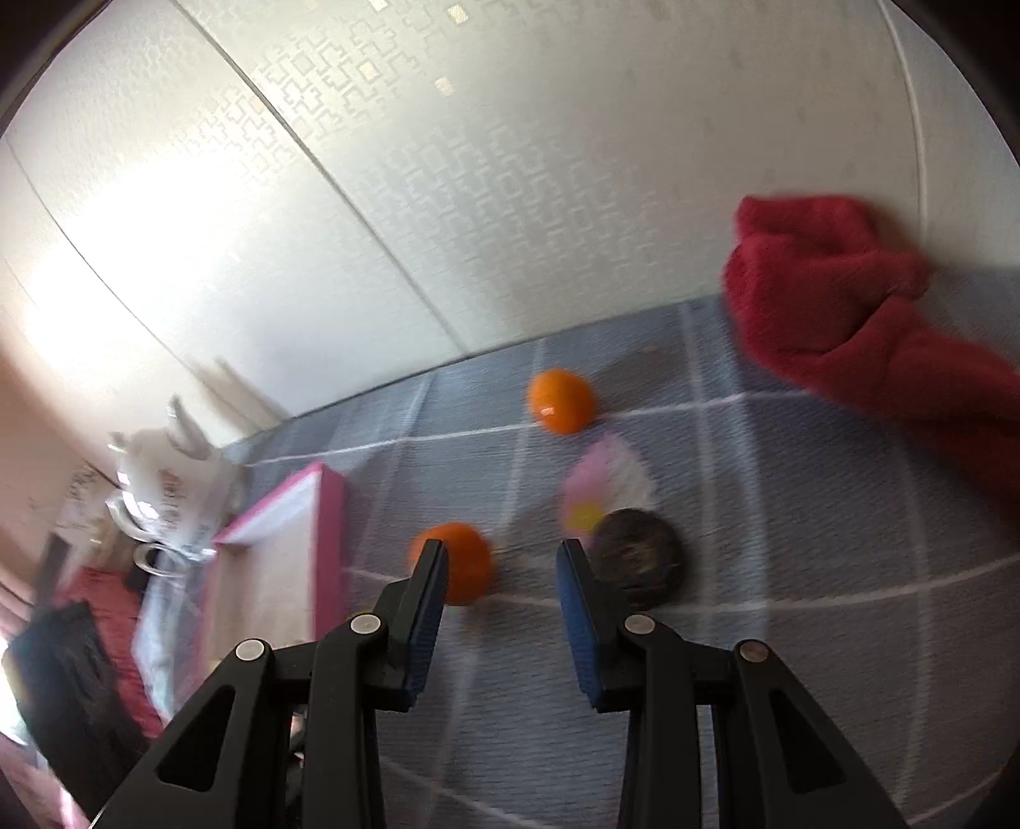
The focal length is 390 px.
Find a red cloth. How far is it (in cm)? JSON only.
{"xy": [823, 309], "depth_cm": 11.1}
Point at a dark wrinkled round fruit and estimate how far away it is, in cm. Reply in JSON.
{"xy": [635, 553], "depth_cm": 13.9}
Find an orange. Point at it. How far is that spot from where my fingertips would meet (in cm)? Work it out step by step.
Where the fingertips would meet: pixel (504, 553), depth ≈ 12.9 cm
Orange: pixel (561, 401), depth ≈ 20.0 cm
Ahead = object depth - fingertip depth = 20.0 - 12.9 = 7.1 cm
Right of the fingertips ≈ 3.0 cm
Down from the fingertips ≈ -5.9 cm
Straight-line distance = √(ahead² + right² + down²) = √(7.1² + 3.0² + (-5.9)²) = 9.7 cm
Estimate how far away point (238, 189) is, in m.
0.202
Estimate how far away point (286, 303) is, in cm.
30.1
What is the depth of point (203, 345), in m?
0.366
